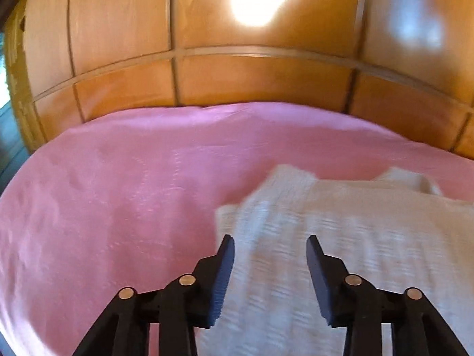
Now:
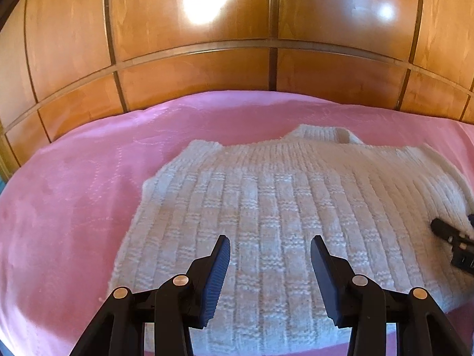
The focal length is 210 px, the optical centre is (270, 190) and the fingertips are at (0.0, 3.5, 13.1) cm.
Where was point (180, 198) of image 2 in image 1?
[282, 245]
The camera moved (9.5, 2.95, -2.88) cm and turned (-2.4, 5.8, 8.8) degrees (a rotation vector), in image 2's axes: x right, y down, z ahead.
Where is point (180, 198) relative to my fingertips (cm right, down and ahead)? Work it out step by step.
Match in image 1: (282, 245)
Lens distortion: too large to triangulate
Depth ≈ 20.1 cm
Right of the camera ≈ -9.3 cm
Down from the camera ≈ 0.8 cm
From the fingertips = (right, down, depth) − fingertips = (-9.3, 0.8, 20.1) − (0.0, 3.5, 13.1) = (-9.3, -2.7, 7.0) cm
Between the fingers? no
